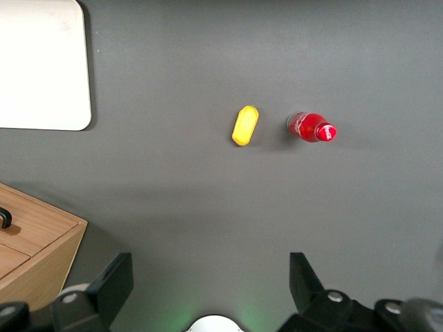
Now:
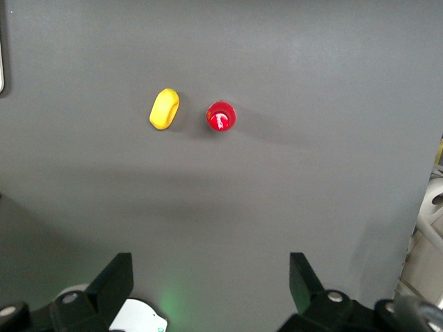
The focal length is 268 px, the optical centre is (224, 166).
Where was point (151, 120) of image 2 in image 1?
[234, 137]
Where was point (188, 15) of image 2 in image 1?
[262, 35]
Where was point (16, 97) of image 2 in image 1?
[102, 128]
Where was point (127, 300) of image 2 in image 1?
[211, 317]
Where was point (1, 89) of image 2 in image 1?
[89, 122]
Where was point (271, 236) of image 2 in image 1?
[352, 240]
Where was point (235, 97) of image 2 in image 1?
[311, 107]
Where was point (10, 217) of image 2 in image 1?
[95, 244]
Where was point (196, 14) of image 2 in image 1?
[269, 33]
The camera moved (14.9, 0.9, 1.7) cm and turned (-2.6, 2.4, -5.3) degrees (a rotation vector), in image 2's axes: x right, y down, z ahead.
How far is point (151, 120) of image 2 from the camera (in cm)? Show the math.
Same point in image 1: (234, 137)
Lens distortion: small
Without the rotation = (234, 137) rotated by (2.6, -2.4, 5.3) degrees = (226, 125)
Shift in x = 226 − 151 = 75 px
Pixels from centre = 226 − 224 = 2 px
Depth = (focal length × move right − pixels from centre × move ahead) / shift = (268 × 14.9 − 2 × 1.7) / 75 = (3993.2 − 3.4) / 75 = 3989.8 / 75 = 53.2 cm
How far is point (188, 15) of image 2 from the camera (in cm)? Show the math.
Same point in image 1: (262, 35)
Lens distortion: small
Without the rotation = (262, 35) rotated by (2.6, -2.4, 5.3) degrees = (264, 24)
Shift in x = 264 − 188 = 76 px
Pixels from centre = 264 − 224 = 40 px
Depth = (focal length × move right − pixels from centre × move ahead) / shift = (268 × 14.9 − 40 × 1.7) / 76 = (3993.2 − 68) / 76 = 3925.2 / 76 = 51.6 cm
